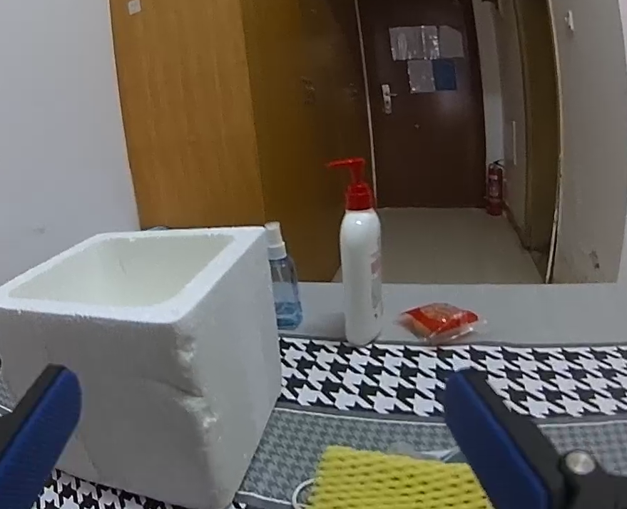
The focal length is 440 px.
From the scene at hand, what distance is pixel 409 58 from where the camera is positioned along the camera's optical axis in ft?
11.477

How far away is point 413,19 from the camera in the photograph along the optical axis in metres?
3.364

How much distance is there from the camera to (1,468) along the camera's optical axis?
0.200 ft

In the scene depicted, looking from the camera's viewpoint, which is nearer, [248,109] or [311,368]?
[311,368]

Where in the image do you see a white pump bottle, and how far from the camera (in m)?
(362, 257), 0.443 m

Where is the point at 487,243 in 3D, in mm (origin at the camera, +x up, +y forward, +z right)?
(72, 2927, 1236)

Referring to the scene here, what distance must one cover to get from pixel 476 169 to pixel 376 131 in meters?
0.962

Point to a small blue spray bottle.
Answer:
(284,286)

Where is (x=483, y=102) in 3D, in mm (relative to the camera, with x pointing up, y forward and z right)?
(1299, 3450, 1515)

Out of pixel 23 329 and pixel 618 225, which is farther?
pixel 618 225

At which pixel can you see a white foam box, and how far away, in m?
(145, 357), 0.222 m

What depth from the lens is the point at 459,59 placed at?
3380 millimetres

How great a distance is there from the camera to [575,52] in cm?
142.2

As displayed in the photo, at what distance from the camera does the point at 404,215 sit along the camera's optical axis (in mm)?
3727

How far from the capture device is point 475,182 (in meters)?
3.715

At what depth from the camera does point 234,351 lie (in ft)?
0.932

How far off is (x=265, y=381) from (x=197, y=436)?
12.0 cm

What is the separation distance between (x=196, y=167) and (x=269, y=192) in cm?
29.9

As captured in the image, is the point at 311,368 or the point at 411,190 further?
the point at 411,190

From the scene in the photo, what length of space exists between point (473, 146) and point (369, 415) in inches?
145.09

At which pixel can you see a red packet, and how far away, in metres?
[438, 318], 0.472 metres
